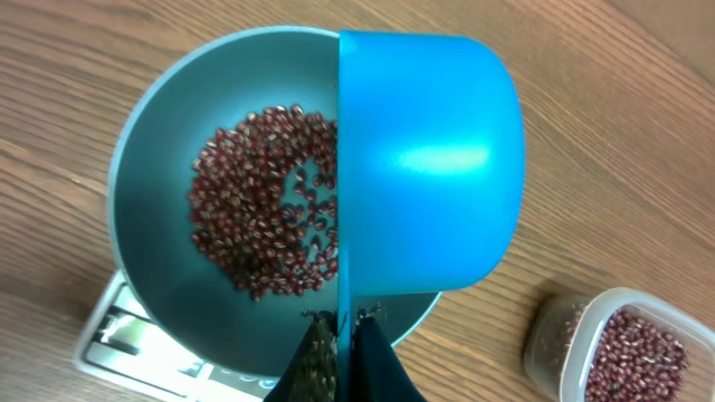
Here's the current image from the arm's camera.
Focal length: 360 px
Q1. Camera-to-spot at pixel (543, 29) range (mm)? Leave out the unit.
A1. 337

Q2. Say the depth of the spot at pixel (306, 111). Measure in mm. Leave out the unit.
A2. 222

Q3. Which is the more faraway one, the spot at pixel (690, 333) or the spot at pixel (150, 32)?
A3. spot at pixel (690, 333)

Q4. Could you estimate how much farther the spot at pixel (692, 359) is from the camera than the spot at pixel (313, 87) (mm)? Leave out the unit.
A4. 95

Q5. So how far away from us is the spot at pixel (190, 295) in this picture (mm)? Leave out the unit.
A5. 186

